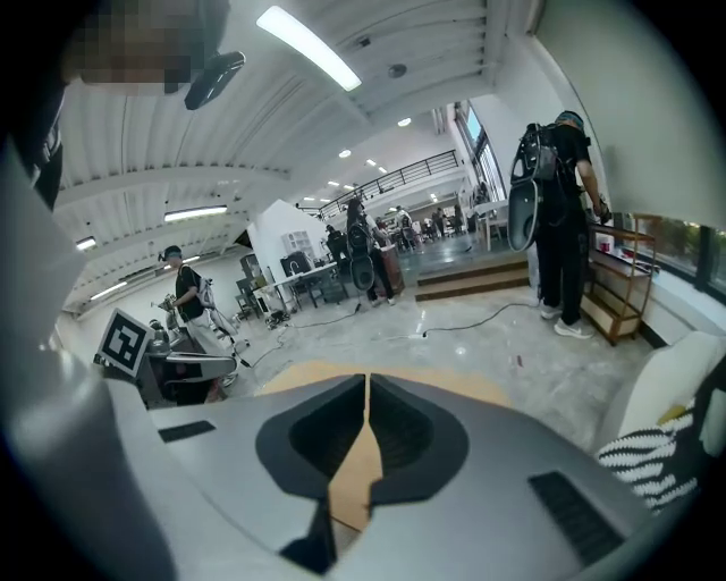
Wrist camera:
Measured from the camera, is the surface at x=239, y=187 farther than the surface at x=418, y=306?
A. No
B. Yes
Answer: B
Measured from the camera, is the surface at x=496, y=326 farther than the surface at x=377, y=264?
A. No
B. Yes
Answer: A
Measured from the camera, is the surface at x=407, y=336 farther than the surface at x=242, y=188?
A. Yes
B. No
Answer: B
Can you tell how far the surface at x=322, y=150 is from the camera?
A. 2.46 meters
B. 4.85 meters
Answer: A
